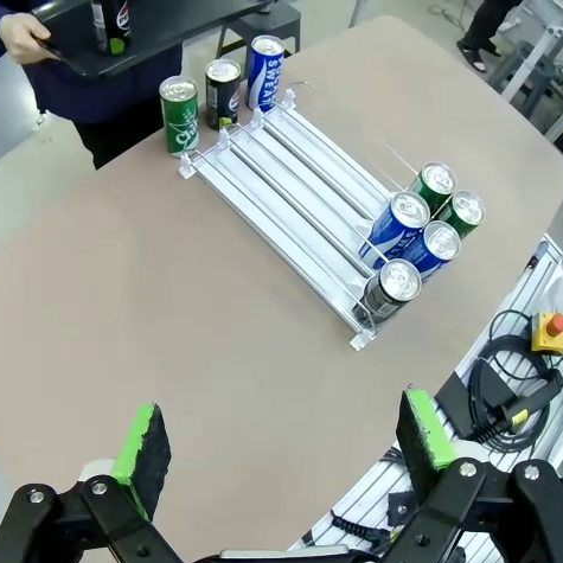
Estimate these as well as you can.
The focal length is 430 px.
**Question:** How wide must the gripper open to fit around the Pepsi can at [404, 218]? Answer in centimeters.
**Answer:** About 5.2cm, judging by the image.

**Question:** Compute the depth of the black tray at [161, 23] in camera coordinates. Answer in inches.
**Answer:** Roughly 23.7in from the viewpoint.

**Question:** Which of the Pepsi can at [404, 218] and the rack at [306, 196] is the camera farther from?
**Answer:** The rack is farther.

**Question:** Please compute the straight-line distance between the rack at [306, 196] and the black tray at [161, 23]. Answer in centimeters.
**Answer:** Looks like 37.6cm.

